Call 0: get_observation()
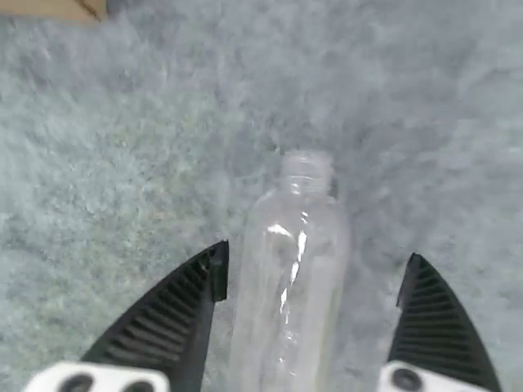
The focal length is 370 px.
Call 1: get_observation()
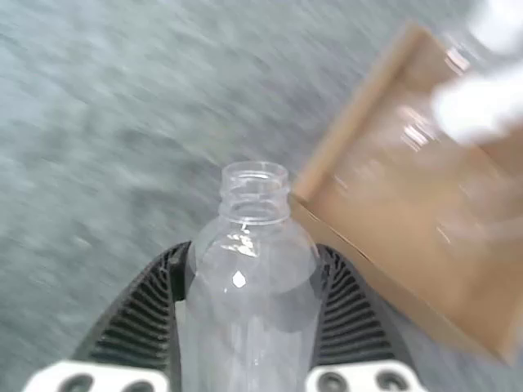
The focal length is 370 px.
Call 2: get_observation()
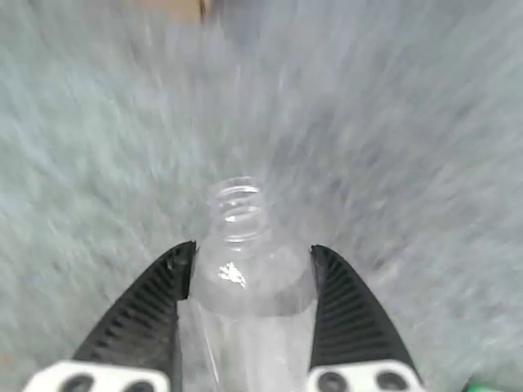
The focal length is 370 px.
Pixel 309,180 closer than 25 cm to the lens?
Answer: yes
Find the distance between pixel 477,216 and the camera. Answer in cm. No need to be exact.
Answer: 21 cm
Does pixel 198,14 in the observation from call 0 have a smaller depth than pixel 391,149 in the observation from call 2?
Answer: yes
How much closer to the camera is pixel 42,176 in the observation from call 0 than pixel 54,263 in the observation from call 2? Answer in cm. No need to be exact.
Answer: 3 cm
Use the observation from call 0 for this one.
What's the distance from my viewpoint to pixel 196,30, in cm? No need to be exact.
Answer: 16 cm
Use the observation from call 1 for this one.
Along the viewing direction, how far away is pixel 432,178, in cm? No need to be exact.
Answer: 34 cm
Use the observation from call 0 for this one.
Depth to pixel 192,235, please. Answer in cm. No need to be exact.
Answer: 17 cm
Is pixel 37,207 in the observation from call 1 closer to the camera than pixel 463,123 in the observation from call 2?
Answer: no
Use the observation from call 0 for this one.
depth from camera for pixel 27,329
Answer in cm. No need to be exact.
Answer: 17 cm
